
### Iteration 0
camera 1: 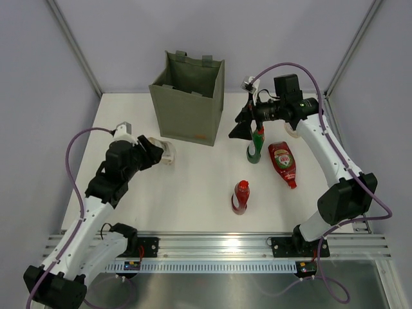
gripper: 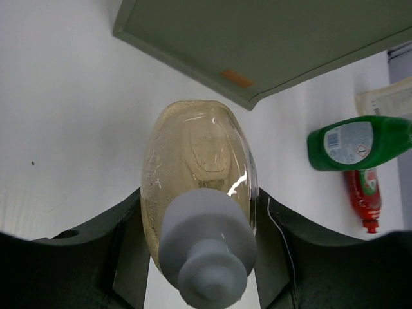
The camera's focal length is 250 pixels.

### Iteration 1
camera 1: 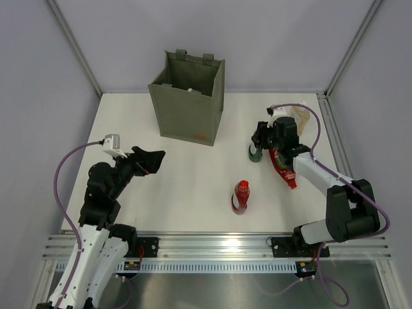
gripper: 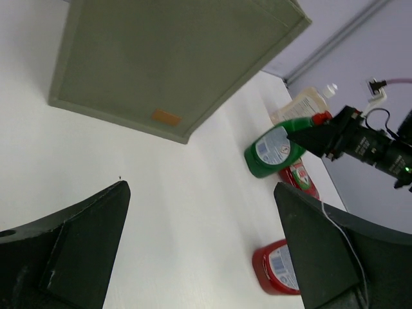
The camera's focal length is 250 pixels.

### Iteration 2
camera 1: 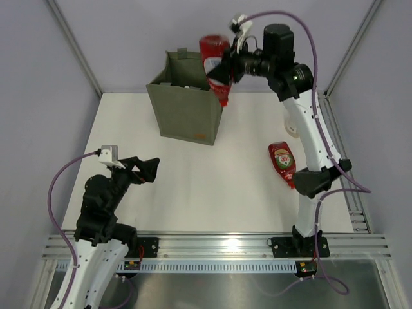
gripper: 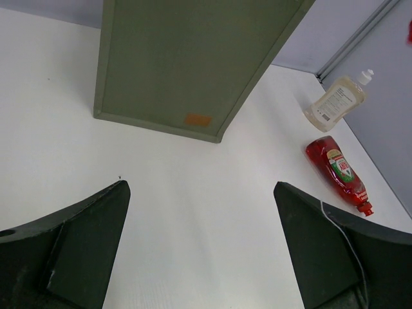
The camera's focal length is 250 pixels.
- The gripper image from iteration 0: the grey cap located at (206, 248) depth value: 8 centimetres
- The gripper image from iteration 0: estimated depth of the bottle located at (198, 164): 12 centimetres
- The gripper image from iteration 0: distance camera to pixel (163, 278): 32 centimetres
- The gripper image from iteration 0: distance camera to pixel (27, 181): 27 centimetres
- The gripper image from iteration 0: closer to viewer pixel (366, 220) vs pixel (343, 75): pixel (366, 220)
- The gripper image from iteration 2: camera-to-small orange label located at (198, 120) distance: 47 centimetres
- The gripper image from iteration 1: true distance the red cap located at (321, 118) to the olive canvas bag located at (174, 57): 28 centimetres
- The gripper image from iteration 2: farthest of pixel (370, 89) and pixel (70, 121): pixel (370, 89)
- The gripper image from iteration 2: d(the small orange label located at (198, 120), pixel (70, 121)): 22 centimetres
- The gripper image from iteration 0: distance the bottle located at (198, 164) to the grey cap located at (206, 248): 5 centimetres
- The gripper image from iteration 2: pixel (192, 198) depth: 43 centimetres
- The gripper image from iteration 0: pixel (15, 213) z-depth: 26 centimetres
